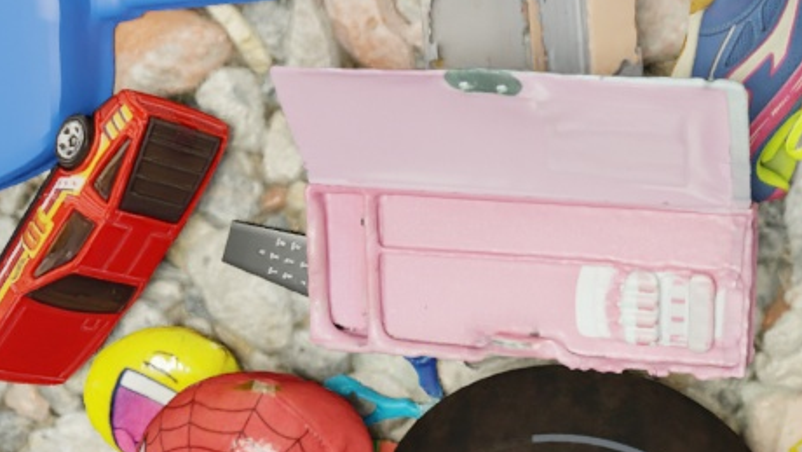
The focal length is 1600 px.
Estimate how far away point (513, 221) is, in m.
0.765
